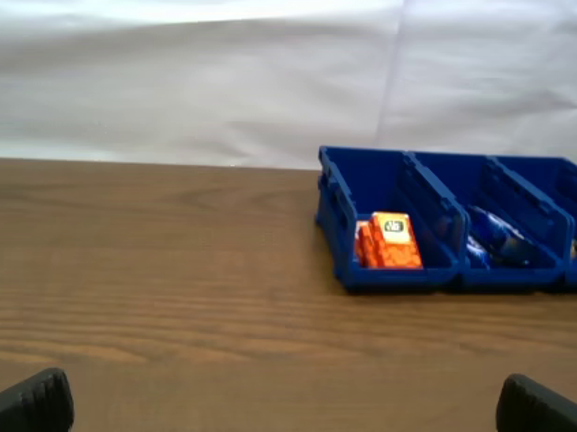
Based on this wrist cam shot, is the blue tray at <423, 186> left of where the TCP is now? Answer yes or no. no
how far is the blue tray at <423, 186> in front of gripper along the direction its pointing 345 mm
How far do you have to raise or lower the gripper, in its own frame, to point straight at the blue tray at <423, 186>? down by 74 mm
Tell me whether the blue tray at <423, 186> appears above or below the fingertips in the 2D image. above
